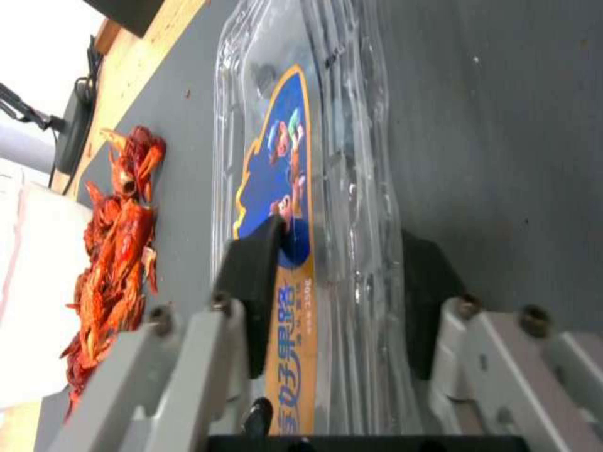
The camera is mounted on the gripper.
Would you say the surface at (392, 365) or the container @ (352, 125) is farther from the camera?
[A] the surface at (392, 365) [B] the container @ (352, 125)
B
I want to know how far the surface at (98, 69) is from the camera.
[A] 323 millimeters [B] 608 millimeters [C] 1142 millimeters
B
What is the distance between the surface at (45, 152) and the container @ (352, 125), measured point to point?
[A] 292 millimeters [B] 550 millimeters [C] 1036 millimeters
C
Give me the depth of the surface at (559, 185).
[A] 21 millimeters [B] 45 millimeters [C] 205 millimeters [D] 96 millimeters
D
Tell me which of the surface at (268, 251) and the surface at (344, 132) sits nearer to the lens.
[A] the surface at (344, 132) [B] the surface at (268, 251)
B
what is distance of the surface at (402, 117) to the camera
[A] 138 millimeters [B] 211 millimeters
A
